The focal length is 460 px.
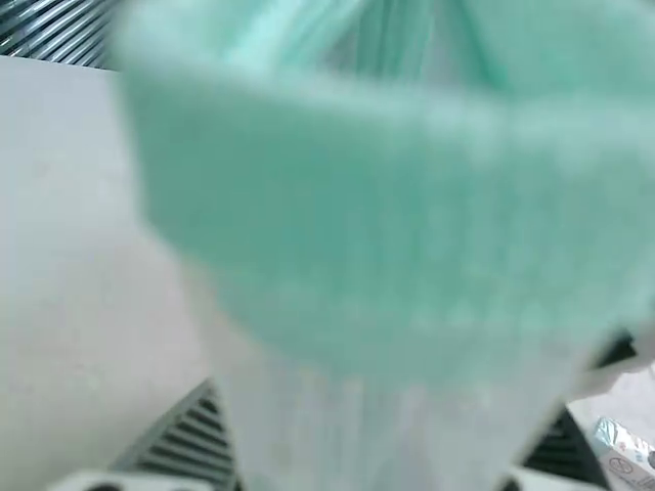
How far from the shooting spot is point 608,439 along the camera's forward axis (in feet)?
0.747

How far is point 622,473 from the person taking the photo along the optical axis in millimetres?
218

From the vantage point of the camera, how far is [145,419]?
0.208m

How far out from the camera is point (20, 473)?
0.615 ft

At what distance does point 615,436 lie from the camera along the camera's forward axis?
229 mm
